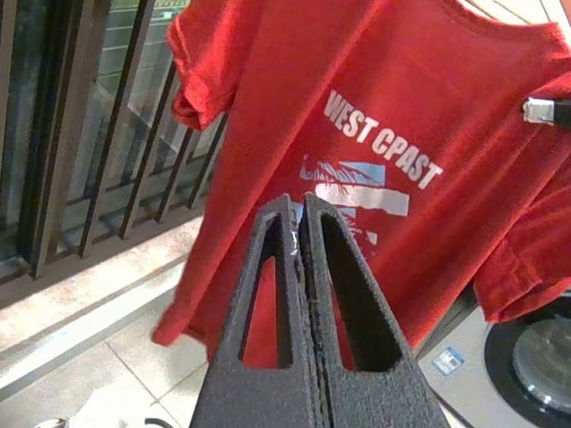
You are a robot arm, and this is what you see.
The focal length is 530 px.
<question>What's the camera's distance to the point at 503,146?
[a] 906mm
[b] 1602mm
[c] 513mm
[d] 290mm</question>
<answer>c</answer>
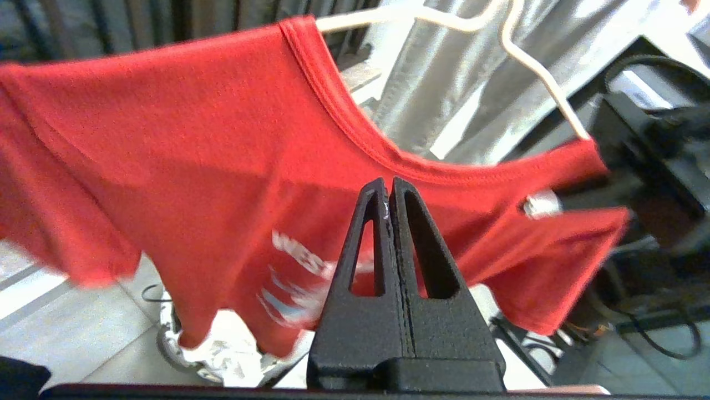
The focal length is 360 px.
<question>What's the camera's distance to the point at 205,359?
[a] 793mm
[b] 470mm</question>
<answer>a</answer>
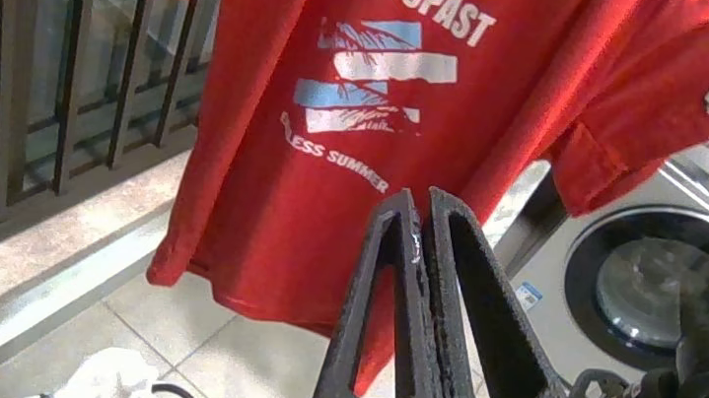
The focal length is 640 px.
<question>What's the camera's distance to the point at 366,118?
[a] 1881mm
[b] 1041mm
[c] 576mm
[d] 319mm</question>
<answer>c</answer>
